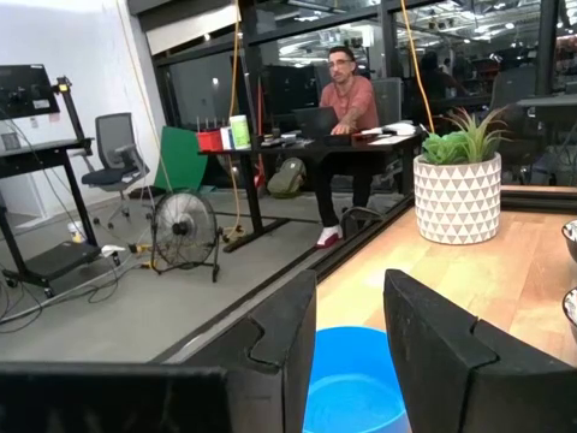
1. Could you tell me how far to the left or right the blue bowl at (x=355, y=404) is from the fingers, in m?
right 0.022
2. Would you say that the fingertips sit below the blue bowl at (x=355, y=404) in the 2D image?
no
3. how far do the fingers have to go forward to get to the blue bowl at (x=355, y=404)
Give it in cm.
15.9
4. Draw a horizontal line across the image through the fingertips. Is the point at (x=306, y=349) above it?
no
